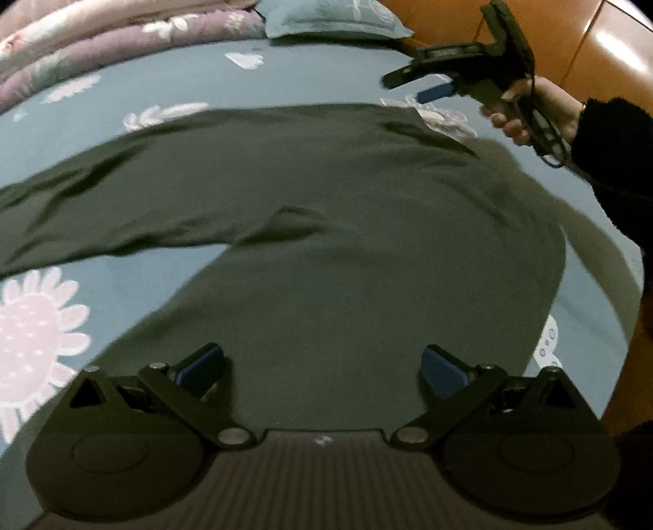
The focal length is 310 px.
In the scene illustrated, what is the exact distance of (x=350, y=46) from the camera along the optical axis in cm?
64.7

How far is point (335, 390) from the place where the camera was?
151 millimetres

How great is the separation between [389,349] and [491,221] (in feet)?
0.583

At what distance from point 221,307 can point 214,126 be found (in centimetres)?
22.4

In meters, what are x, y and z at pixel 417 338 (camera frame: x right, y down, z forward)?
(0.058, 0.039, 0.177)

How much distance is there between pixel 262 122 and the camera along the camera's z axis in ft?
0.981

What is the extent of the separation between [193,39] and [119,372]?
2.604ft

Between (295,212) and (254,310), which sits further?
(295,212)

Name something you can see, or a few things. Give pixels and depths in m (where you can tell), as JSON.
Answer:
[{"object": "black sleeve", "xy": [616, 162]}, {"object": "blue flowered bedsheet", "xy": [171, 85], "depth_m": 0.371}]

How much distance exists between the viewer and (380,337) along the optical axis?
17.3cm

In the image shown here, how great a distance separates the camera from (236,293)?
6.85 inches

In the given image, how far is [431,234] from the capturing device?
0.232 m

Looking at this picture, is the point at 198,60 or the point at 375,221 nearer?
the point at 375,221

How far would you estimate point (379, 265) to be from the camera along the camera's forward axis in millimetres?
205

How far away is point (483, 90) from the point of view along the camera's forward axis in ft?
0.772

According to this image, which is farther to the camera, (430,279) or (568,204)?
(568,204)

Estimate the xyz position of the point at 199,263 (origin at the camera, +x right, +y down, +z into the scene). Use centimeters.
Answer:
(-8.1, -0.7, 18.8)

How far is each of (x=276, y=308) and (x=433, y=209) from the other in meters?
0.165
